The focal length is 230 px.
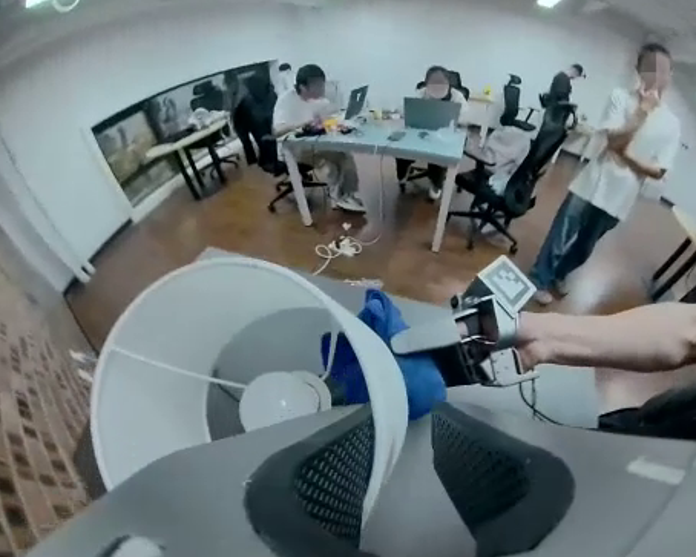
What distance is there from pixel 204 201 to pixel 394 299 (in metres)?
2.968

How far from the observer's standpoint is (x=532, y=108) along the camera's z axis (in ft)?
8.371

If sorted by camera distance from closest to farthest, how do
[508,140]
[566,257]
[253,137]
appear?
[566,257], [508,140], [253,137]

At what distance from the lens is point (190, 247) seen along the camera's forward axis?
2.113m

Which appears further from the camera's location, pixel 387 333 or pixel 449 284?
pixel 449 284

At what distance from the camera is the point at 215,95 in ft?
8.758

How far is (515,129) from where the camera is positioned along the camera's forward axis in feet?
4.040

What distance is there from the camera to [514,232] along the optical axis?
1.672m

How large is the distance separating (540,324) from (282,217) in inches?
86.66

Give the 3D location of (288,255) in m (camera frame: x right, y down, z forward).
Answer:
(-0.459, -0.177, 1.819)

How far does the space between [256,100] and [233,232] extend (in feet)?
3.789

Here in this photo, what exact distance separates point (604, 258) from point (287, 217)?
3.033 m

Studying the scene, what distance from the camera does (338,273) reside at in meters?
1.632

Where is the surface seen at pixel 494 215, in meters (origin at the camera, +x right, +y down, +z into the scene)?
(1.184, -0.534, 1.625)

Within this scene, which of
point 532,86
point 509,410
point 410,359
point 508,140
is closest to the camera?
point 410,359

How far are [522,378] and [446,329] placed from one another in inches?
4.43

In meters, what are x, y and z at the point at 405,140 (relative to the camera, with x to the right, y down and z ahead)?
(0.314, -0.833, 1.240)

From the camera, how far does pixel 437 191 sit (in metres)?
2.001

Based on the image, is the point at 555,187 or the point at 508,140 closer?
the point at 508,140

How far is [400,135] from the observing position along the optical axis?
4.212 feet

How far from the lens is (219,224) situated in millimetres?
2262

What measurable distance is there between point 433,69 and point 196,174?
10.022ft

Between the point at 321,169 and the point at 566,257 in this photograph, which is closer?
the point at 566,257
